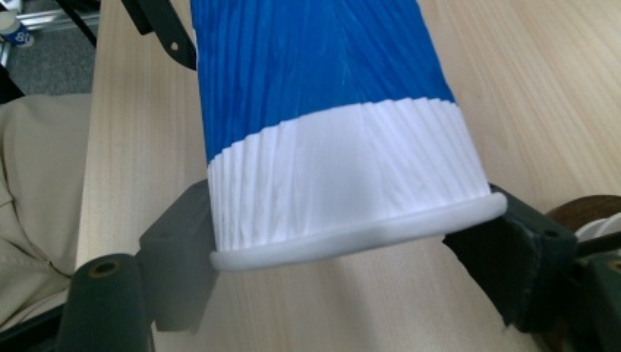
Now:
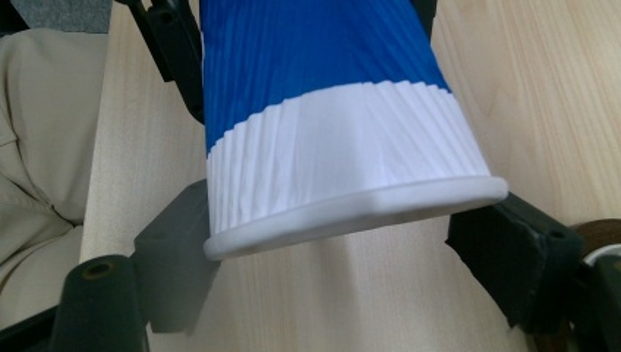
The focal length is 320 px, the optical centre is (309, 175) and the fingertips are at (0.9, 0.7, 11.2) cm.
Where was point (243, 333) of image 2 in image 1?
out of view
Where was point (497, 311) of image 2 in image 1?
[493, 309]
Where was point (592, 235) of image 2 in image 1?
[575, 213]
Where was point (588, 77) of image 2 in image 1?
[545, 68]
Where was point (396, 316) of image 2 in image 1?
[393, 320]
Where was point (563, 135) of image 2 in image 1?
[531, 124]
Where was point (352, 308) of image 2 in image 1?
[348, 317]
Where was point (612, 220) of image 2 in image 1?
[593, 197]
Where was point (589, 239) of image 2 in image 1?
[573, 218]
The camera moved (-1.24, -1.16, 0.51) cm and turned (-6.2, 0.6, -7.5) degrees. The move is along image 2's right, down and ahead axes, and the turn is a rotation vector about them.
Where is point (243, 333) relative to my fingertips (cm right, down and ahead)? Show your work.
Same point in image 1: out of view, so can't triangulate
Estimated depth ≈ 15.7 cm
Right of the camera = (x − centre x) × depth / focal length = (243 − 309) × 15.7 / 320 = -3.2 cm
Down from the camera = (y − centre y) × depth / focal length = (333 − 175) × 15.7 / 320 = 7.8 cm
From the fingertips = (right, down, depth) − fingertips = (-3.2, 7.8, 15.7) − (0.9, 0.7, 11.2) = (-4.1, 7.1, 4.5) cm
Would the fingertips close on that exact spot? no
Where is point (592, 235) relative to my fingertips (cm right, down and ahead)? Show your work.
Same point in image 1: (575, 213)
Lens distortion: small
With the camera's turn undone = (575, 213) rotated by (6.2, -0.6, 7.5) degrees = (561, 211)
Shift in x = 561 − 592 = -31 px
Pixels from centre = 561 − 309 = 252 px
Depth = (focal length × move right − pixels from centre × move ahead) / shift = (320 × (-1.24) − 252 × 0.51) / (-31) = (-396.8 − 128.52) / (-31) = -525.32 / (-31) = 16.9 cm
Right of the camera ≈ 15.1 cm
Down from the camera ≈ 3.2 cm
From the fingertips = (right, down, depth) − fingertips = (15.1, 3.2, 16.9) − (0.9, 0.7, 11.2) = (14.2, 2.5, 5.7) cm
Would the fingertips close on that exact spot? no
